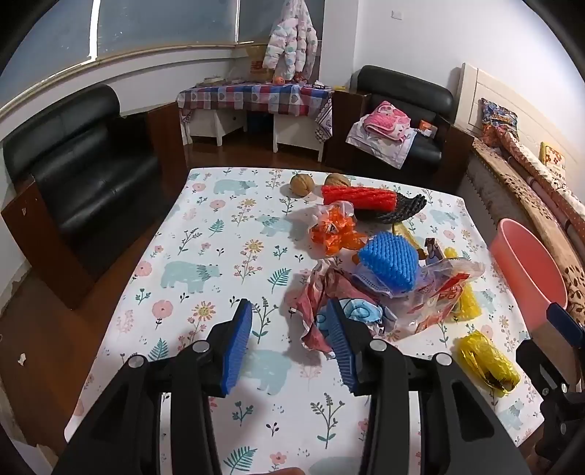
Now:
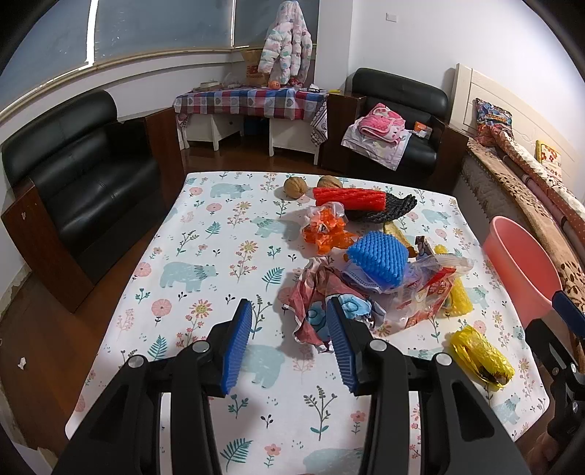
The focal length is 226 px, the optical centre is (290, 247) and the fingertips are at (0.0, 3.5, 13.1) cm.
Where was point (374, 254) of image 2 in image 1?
[386, 257]
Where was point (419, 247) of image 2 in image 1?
[428, 250]
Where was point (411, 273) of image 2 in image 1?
[422, 277]
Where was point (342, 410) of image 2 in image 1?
[349, 417]
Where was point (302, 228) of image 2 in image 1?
[310, 227]
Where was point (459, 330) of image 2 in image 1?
[467, 335]
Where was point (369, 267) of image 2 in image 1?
[380, 270]
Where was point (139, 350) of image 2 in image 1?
[139, 353]
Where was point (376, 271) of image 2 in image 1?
[388, 275]
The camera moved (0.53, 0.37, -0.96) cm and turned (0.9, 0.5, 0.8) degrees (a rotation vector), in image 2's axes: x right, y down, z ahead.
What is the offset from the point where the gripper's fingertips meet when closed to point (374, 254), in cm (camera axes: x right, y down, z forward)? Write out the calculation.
In image 1: (386, 257)
Lens distortion: too large to triangulate
Depth ~ 17.3 cm
Right of the camera ~ 6.7 cm
Down from the camera ~ 0.5 cm
Offset = (right, down, depth) - fingertips = (6.7, 0.5, 17.3) - (0.0, 3.5, 13.1) = (6.7, -3.0, 4.2) cm
If I closed now, would that point be between the fingertips? no
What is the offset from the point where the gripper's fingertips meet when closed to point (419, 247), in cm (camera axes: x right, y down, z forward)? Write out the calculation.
In image 1: (428, 250)
Lens distortion: too large to triangulate
Depth ~ 23.2 cm
Right of the camera ~ 14.9 cm
Down from the camera ~ 0.0 cm
Offset = (right, down, depth) - fingertips = (14.9, 0.0, 23.2) - (0.0, 3.5, 13.1) = (14.9, -3.5, 10.1) cm
If I closed now, would that point be between the fingertips? no
